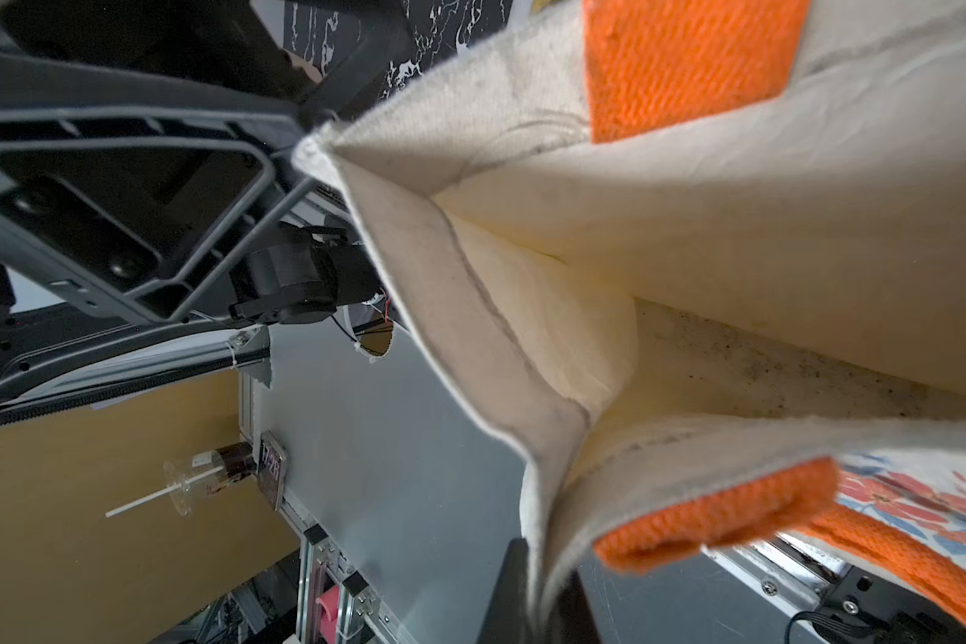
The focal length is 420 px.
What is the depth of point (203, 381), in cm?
78.9
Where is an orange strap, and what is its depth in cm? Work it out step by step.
Location: (693, 9)
Opposite edges: (585, 41), (798, 41)
Size in the image = 798 - 585 = 213 px
Actual size ≈ 3.3 cm
Depth = focal length · actual size / size in the image = 420 · 3.3 / 213 = 6.5 cm
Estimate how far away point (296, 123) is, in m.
0.091
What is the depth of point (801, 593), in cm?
29.9
